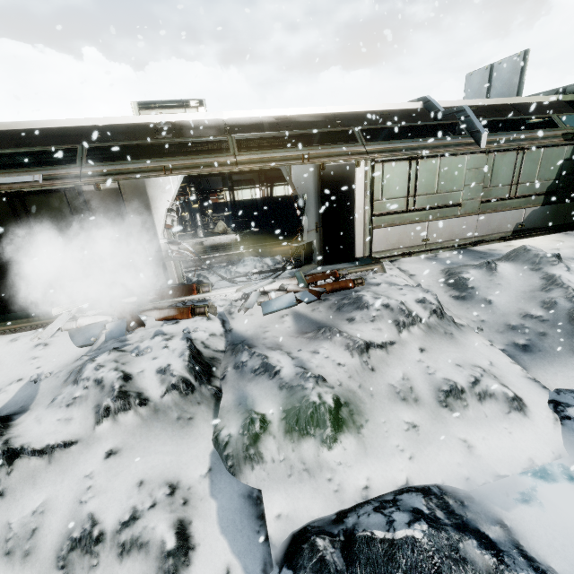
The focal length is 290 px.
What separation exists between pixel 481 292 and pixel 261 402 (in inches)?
225

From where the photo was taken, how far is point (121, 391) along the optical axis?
3.94 metres

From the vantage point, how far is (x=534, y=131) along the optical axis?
9172 mm

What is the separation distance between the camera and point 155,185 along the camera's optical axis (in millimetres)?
6262

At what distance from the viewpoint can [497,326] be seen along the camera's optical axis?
5926 mm

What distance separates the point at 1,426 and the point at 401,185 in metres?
9.34

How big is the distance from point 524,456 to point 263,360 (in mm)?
3798

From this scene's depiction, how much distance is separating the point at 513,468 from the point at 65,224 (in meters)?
9.22

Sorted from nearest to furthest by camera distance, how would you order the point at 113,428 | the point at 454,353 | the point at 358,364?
the point at 113,428
the point at 358,364
the point at 454,353

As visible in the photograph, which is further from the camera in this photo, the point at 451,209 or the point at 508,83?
the point at 508,83

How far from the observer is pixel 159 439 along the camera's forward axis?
12.6 ft

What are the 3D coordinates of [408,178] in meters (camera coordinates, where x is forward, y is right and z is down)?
(8.02, 3.40, -3.05)

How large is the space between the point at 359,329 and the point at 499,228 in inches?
292

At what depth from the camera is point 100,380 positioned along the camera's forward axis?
4.05m

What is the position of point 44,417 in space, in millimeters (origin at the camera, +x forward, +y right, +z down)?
(3824, -3233, 1739)

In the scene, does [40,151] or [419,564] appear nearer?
[419,564]

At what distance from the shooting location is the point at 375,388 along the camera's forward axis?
4.45m

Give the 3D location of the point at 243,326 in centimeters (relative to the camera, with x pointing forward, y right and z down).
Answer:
(615, -93, 86)

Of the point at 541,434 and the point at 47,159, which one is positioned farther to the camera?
the point at 47,159

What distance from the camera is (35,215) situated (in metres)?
6.31

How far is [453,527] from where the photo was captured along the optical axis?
2.89 m

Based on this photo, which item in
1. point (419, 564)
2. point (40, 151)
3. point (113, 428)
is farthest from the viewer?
point (40, 151)

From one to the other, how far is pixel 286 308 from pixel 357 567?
13.8 feet
